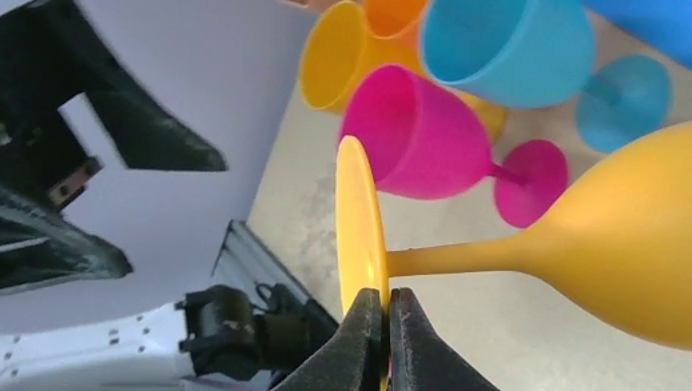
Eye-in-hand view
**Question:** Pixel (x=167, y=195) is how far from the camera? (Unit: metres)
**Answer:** 0.864 m

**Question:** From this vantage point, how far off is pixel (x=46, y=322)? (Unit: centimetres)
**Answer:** 82.6 cm

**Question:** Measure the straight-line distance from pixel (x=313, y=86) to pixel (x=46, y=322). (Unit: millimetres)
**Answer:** 587 mm

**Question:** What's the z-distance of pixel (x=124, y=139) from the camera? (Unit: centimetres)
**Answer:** 34.3 cm

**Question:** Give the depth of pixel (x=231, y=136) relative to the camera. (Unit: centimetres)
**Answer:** 86.5 cm

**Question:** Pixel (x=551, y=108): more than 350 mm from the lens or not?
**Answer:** yes

